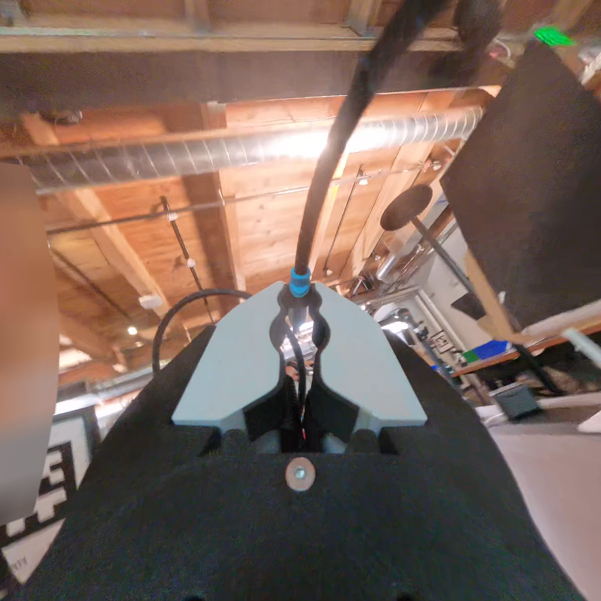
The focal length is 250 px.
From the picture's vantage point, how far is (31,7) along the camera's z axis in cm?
143.6

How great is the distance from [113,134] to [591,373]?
3.967 metres

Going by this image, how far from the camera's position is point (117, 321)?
4217mm

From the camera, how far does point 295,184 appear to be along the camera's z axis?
3.227 metres

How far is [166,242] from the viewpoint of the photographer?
3197 mm

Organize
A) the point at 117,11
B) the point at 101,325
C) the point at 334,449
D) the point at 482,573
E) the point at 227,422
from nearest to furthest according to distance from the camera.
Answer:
the point at 482,573 → the point at 227,422 → the point at 334,449 → the point at 117,11 → the point at 101,325

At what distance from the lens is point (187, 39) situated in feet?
5.018

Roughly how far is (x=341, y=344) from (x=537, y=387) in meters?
3.178

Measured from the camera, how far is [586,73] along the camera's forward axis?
2.632m

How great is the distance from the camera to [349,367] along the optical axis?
0.078 metres

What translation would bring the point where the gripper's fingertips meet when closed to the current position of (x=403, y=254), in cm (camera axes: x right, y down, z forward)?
(182.3, -80.5, 429.7)

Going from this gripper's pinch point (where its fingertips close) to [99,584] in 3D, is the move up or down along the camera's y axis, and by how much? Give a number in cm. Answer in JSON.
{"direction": "down", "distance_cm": 5.0}

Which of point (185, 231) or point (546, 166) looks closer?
point (546, 166)

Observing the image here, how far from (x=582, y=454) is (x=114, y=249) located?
324.4cm

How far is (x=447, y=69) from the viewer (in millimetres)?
1849

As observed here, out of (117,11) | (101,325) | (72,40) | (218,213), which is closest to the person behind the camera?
(72,40)

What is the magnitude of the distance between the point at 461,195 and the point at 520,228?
0.593 ft

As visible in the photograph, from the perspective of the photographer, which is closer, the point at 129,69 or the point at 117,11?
the point at 129,69

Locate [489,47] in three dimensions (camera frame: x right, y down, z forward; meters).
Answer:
(1.645, -2.205, 2.200)

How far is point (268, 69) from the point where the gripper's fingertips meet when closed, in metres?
1.957

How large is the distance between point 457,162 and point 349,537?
788mm

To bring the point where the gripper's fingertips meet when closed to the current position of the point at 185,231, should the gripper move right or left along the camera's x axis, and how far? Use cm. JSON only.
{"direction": "left", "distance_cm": 145.5}

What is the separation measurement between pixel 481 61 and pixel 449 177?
7.824 feet

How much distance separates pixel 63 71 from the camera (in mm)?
1324

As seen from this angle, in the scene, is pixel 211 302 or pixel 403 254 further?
pixel 211 302

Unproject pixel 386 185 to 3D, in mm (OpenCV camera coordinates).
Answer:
(1318, -1758, 3853)

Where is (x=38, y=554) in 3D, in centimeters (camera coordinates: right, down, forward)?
(-45.6, 44.1, 43.8)
